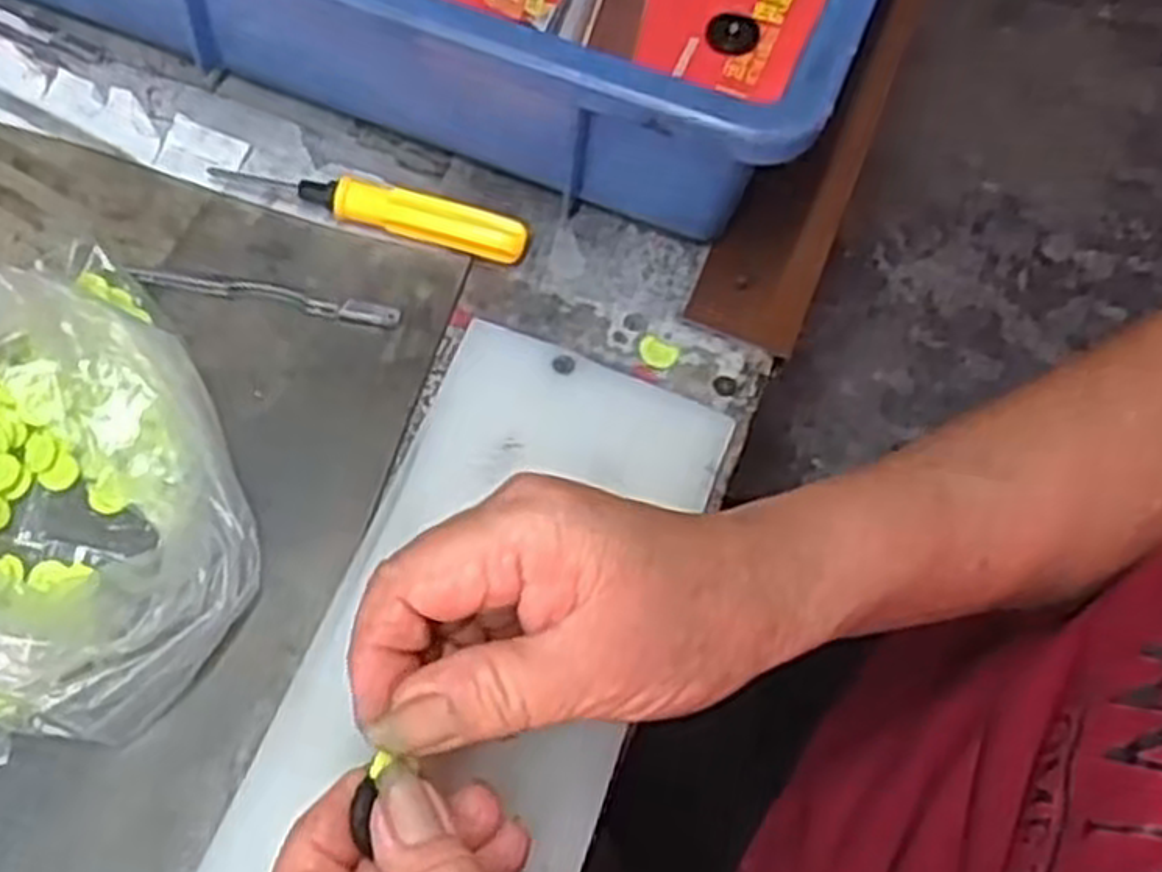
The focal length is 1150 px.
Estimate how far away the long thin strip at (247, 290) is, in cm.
40.1
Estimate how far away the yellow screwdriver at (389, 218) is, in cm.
41.2
